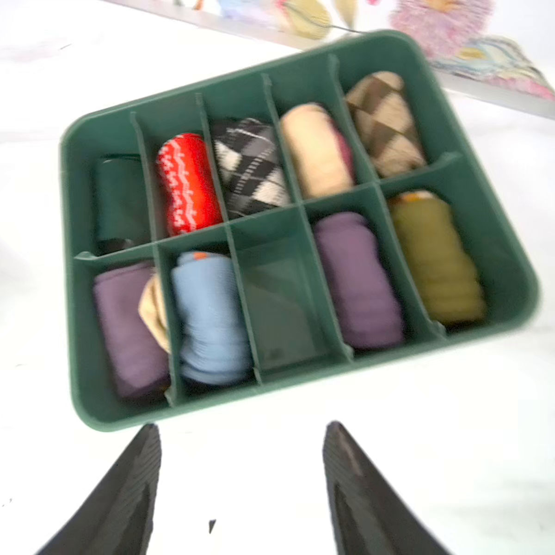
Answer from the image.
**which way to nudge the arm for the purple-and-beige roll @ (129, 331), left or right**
Left

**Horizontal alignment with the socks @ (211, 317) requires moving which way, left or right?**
Left

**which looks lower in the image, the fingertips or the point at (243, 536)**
The point at (243, 536)

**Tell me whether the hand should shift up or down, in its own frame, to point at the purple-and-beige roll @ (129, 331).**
Down

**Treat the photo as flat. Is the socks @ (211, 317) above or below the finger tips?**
Above

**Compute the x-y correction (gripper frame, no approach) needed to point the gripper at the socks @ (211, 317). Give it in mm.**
Left by 19 millimetres and down by 50 millimetres

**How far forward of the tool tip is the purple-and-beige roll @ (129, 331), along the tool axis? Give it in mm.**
About 132 millimetres

